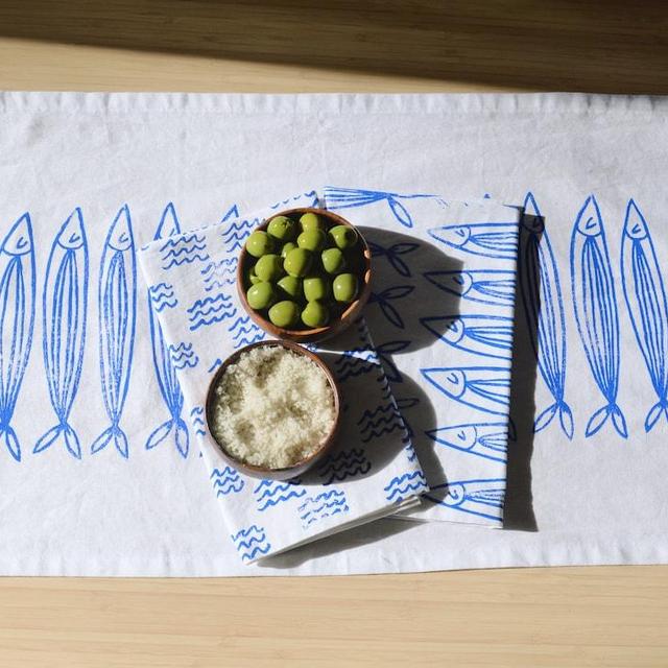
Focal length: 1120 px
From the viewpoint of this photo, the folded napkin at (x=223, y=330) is 880 millimetres away.
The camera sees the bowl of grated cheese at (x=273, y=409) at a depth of 814 millimetres.
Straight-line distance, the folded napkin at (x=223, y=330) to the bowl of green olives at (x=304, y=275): 93 millimetres.
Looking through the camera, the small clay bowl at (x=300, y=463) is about 808 millimetres away.
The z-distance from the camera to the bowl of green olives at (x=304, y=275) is 827 millimetres.
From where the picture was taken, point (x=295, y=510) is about 846 millimetres away.
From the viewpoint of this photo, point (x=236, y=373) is 827 millimetres away.
